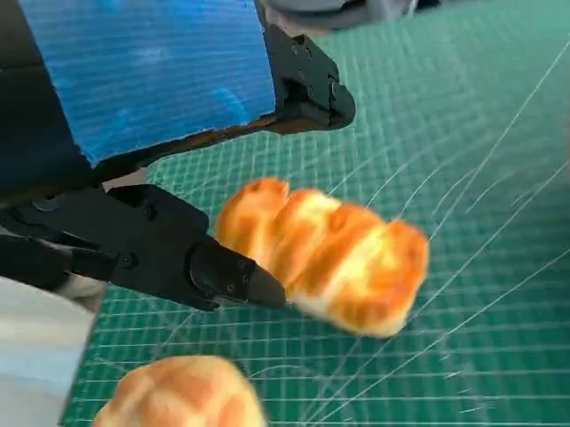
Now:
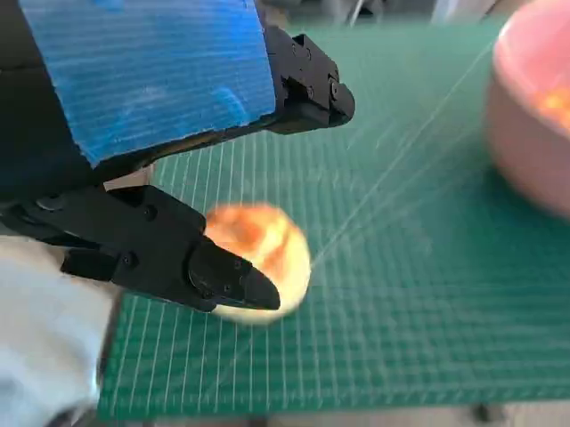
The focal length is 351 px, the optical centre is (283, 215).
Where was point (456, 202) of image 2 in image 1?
[551, 297]
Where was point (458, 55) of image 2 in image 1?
[546, 31]
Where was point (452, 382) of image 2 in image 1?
out of view
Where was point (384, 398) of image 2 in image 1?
out of view
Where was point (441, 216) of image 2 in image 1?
[522, 327]
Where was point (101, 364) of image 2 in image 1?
out of view
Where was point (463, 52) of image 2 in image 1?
[555, 24]
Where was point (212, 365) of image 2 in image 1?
out of view
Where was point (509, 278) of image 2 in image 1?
out of view
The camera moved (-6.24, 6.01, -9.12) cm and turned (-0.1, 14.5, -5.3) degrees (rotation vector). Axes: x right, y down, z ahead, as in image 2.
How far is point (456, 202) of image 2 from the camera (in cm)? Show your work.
Match in image 1: (551, 297)
Lens distortion: small
Without the rotation = (551, 297) rotated by (0.1, -14.5, 5.3) degrees = (424, 303)
Shift in y = 303 - 202 = 101 px
Pixels from centre = 303 - 215 = 88 px
Depth = (focal length · move down - pixels from centre · move ahead) / shift = (351 · 6.01 - 88 · (-9.12)) / 101 = (2109.51 - (-802.56)) / 101 = 2912.07 / 101 = 28.8 cm
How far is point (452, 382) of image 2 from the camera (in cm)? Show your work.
Match in image 1: out of view, so can't triangulate
Depth by eye ≈ 20.3 cm
